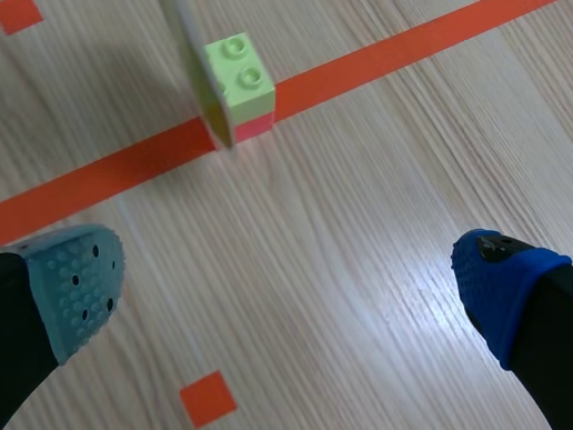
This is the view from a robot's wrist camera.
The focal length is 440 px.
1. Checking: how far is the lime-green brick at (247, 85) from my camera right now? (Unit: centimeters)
18.3cm, roughly.
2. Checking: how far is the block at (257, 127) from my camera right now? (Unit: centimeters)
21.5cm, roughly.
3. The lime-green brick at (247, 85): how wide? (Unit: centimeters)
Something like 2.0cm.
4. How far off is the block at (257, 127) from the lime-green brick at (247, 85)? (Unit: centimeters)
Looks like 3.4cm.
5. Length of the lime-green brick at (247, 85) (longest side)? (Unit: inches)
I'd put the lime-green brick at (247, 85) at 1.4in.
